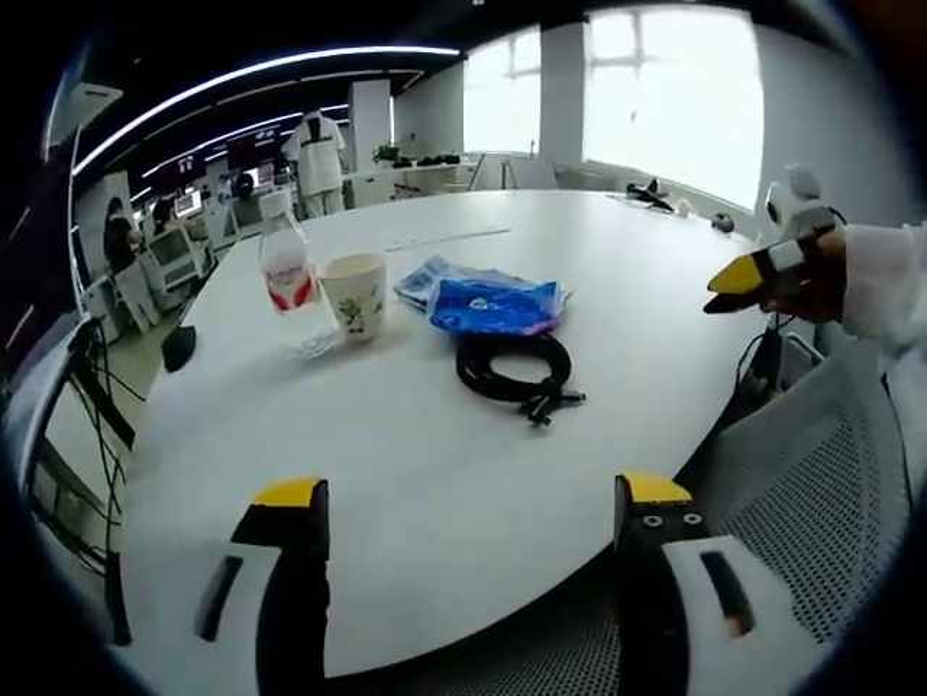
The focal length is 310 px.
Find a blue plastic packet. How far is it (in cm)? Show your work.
Position in the image: (465, 305)
Edge pixels: (429, 306), (559, 309)
Apparent span = √((559 - 429)² + (309 - 306)²) = 130 px
True span ≈ 13.5 cm
Distance from the camera = focal length × true span / apparent span = 310 × 13.5 / 130 = 32.2 cm
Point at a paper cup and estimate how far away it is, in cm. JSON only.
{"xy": [352, 279], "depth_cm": 27.1}
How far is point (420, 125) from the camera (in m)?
4.872
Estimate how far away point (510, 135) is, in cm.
322.8
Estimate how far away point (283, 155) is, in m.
2.240
